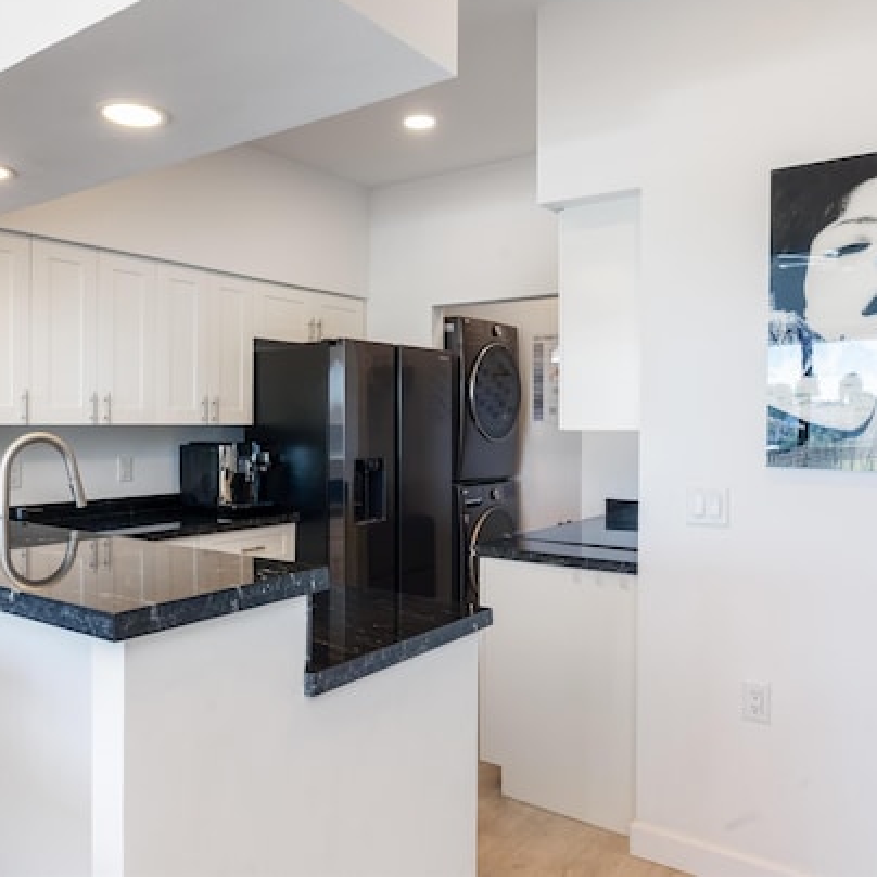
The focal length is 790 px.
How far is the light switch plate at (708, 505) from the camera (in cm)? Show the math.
Endpoints: (686, 509), (729, 509)
Real size ~ 12.4 cm
Apparent size = 729 - 686 = 43 px
Distance = focal length * real size / apparent size = 790 * 12.4 / 43 = 227.8 cm
